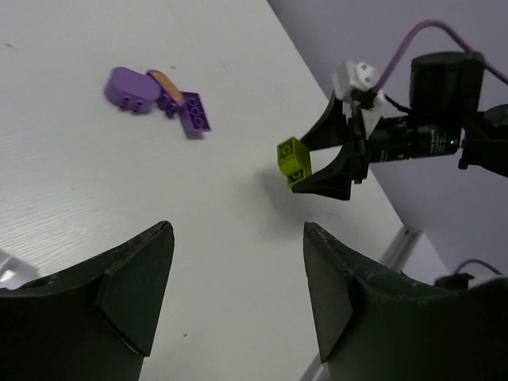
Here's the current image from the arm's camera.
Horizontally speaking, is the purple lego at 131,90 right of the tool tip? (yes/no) no
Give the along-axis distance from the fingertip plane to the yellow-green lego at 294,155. About 9.3in along the axis.
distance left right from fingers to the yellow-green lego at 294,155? 2.7in to the right.
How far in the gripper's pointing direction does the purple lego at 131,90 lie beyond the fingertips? 10.2in along the approach axis.
